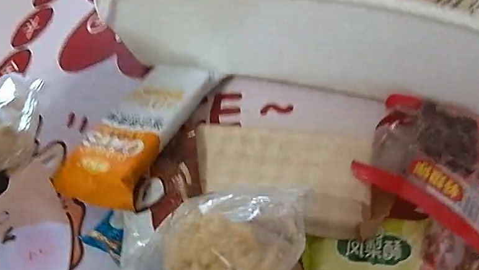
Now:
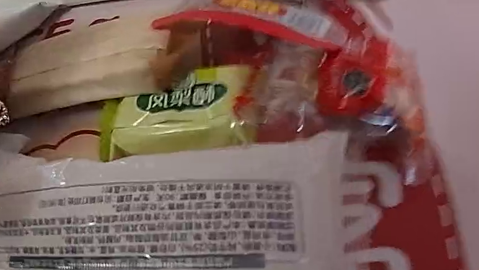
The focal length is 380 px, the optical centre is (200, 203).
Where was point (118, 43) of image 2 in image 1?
[321, 180]
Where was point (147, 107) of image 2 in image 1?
[346, 252]
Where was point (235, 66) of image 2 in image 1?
[415, 222]
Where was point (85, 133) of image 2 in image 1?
hidden
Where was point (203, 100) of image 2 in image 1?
[391, 256]
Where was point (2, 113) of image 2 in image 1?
hidden
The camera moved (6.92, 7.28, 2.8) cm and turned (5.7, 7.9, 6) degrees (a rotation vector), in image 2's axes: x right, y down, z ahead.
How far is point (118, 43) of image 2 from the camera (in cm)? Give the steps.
Match in image 1: (321, 180)
Lens distortion: too large to triangulate
Estimated depth ≈ 15.4 cm
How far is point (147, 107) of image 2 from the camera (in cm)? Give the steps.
Match in image 1: (346, 252)
Lens distortion: too large to triangulate
Estimated depth ≈ 14.5 cm
